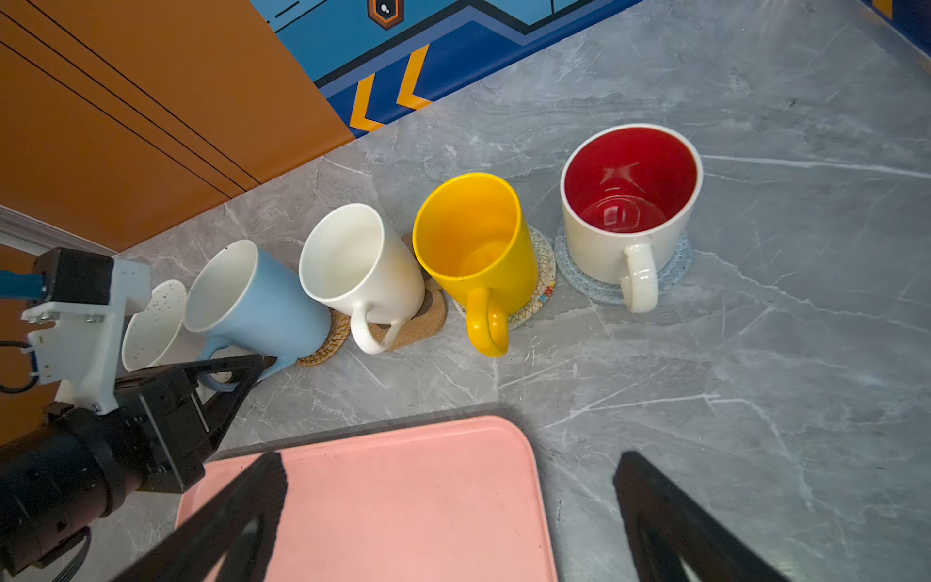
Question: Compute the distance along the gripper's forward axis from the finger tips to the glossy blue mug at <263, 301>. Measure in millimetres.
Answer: 184 mm.

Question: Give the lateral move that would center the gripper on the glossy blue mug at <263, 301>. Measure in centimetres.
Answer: 16.1 cm left.

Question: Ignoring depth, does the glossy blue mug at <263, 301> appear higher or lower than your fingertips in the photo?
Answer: Higher.

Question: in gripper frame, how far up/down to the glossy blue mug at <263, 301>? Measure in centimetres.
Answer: 5.4 cm down.

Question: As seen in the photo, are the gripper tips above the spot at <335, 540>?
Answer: Yes.

